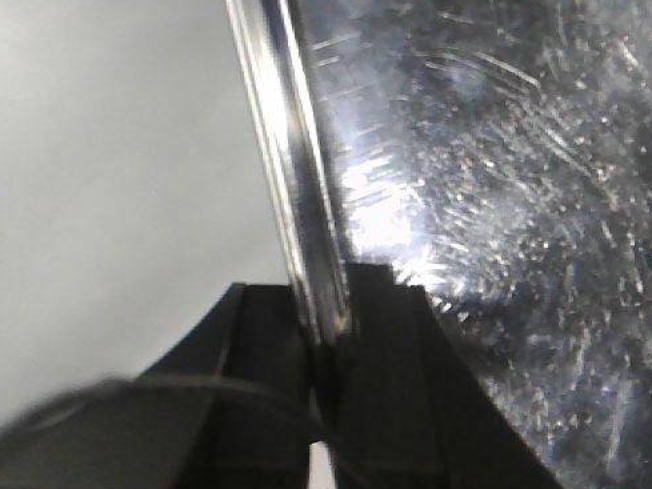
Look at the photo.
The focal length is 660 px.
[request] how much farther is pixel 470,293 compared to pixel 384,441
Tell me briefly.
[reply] Pixel 470,293 is 6.3 cm farther back.
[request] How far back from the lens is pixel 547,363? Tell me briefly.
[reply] Approximately 15.1 cm.
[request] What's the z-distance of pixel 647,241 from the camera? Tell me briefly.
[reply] Somewhere near 14.4 cm.
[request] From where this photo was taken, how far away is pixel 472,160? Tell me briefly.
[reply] About 14.0 cm from the camera.
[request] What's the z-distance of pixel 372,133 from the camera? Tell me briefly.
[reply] The depth is 13.4 cm.
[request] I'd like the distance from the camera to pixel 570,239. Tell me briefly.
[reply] 14.6 cm or so.
